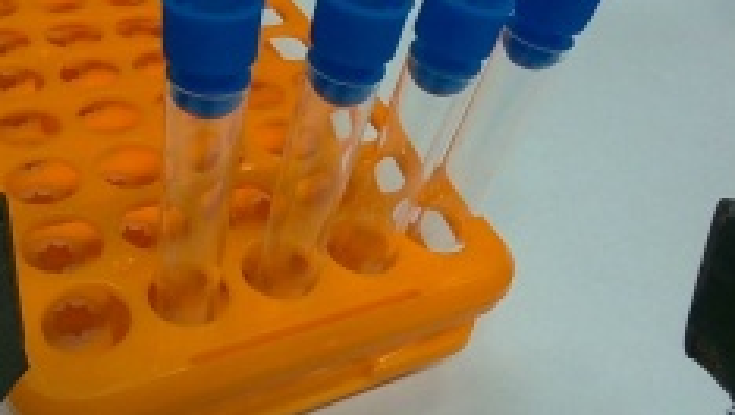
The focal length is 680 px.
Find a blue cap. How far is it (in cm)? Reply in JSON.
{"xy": [365, 4], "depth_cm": 11.7}
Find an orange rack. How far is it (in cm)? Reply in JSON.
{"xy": [142, 388], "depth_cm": 13.6}
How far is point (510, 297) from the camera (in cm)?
23.0
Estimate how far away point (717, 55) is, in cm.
38.7
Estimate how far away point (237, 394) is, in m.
0.150
